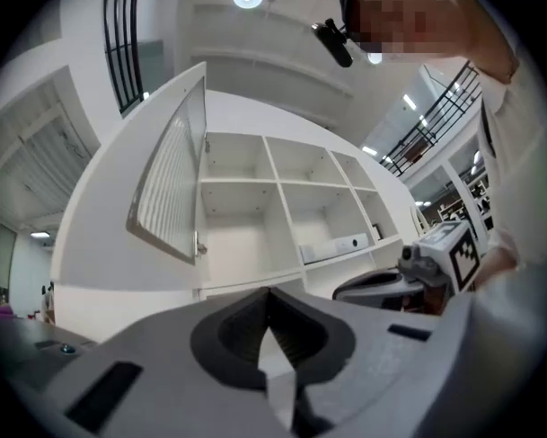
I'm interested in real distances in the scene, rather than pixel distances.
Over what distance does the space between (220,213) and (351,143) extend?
6.33m

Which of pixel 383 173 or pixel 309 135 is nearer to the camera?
pixel 309 135

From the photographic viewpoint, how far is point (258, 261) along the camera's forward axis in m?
0.57

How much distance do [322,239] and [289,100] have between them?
5.28 meters

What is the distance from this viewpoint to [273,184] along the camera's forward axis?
496mm

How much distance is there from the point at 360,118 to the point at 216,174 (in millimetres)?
6155

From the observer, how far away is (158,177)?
13.3 cm

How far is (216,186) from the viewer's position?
0.43 meters

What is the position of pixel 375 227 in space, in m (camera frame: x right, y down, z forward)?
(0.641, 0.055, 0.736)

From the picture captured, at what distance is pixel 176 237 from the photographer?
182mm

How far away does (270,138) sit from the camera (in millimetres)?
645

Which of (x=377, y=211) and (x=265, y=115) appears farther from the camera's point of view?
(x=265, y=115)

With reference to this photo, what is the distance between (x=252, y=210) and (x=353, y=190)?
0.52 metres

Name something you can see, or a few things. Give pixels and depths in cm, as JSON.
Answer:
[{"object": "door", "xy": [168, 192], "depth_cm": 16.3}]

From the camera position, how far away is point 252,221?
65.1cm

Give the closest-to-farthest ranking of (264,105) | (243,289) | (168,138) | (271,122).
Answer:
(168,138), (243,289), (271,122), (264,105)

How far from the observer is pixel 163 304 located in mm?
359

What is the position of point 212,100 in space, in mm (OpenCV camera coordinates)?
(-725, -1434, 1238)
